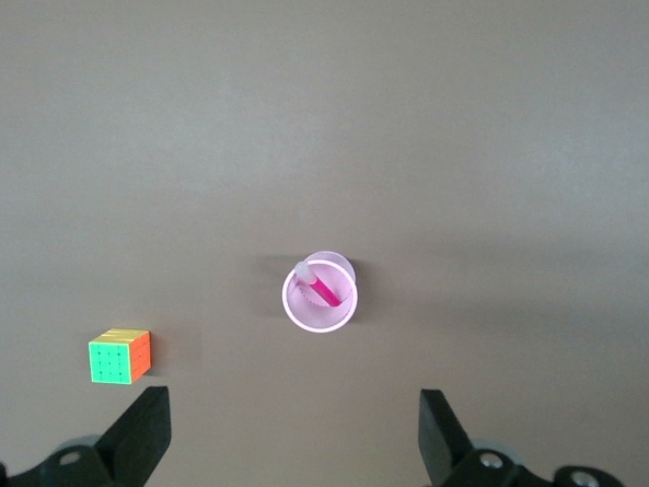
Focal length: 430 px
For this image, determine the depth of point (182, 82). [inches] Digits only.
Answer:
23.0
Depth estimate for point (174, 117), please. [inches] Digits only.
Answer:
23.2
If I'm looking through this camera, how far away is point (195, 263) in inches? Digits only.
Answer:
24.2
Say the depth of point (509, 6). [inches] Digits only.
Answer:
21.2
